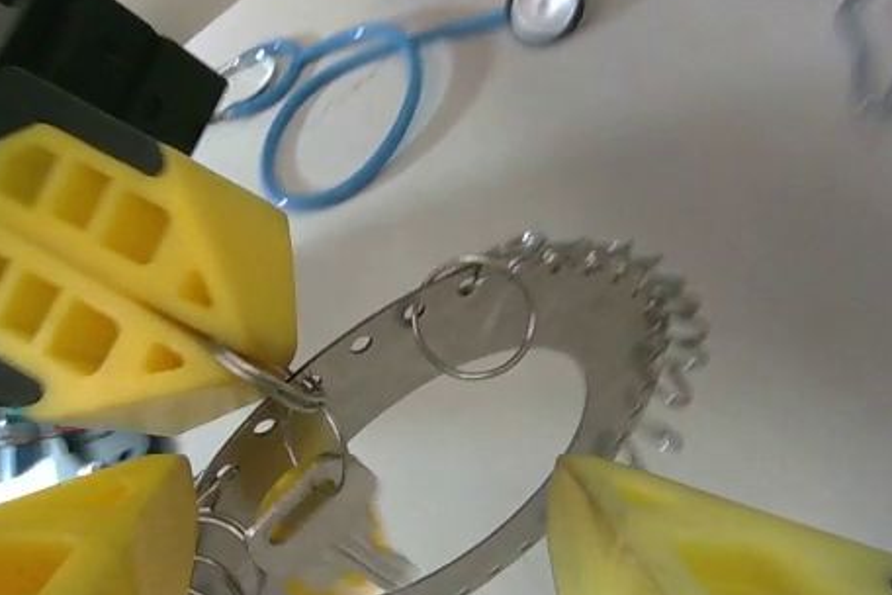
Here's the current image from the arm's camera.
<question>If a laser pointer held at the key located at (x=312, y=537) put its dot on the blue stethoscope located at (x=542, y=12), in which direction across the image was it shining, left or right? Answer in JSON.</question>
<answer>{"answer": "right"}</answer>
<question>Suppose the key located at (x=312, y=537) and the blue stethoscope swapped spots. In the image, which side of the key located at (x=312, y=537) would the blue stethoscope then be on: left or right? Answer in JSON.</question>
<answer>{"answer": "left"}</answer>
